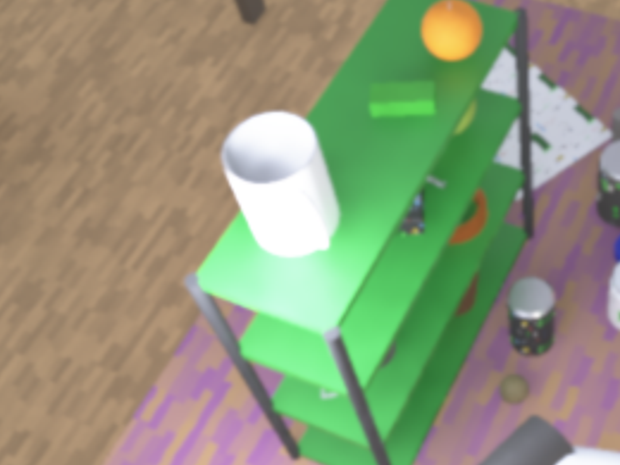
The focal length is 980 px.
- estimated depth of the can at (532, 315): 129 centimeters.
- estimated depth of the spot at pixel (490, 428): 133 centimeters.
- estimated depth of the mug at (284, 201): 94 centimeters.
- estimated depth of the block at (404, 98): 107 centimeters.
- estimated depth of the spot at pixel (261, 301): 98 centimeters.
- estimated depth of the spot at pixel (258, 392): 120 centimeters.
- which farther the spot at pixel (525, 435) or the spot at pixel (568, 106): The spot at pixel (568, 106).
